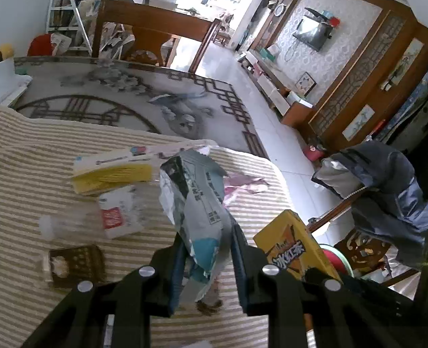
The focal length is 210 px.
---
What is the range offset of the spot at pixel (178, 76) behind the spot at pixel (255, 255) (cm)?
51.0
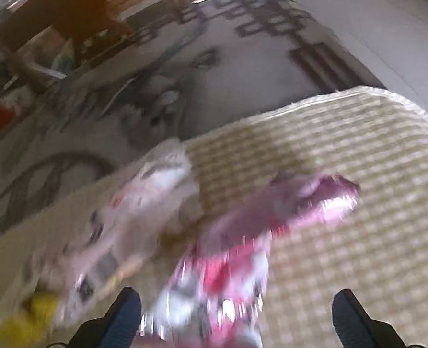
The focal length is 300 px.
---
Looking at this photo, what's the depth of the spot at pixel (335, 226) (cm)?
17.6
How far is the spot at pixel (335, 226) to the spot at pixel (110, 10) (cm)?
58.3
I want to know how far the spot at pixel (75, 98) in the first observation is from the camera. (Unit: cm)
36.7
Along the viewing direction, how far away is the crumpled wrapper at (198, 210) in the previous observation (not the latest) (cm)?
10.6
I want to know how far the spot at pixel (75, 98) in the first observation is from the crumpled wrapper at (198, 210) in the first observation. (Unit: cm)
44.2
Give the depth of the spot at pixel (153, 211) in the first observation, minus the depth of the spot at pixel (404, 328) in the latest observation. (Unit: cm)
10.5
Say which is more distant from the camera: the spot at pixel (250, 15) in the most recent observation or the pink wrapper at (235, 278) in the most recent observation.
spot at pixel (250, 15) in the most recent observation
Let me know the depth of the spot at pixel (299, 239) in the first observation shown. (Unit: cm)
19.6
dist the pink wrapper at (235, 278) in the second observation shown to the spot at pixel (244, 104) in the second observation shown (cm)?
16.8
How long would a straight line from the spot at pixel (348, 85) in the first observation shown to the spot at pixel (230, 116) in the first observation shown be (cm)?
227.2
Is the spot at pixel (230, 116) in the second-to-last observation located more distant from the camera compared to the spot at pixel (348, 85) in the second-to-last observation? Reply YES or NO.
NO.
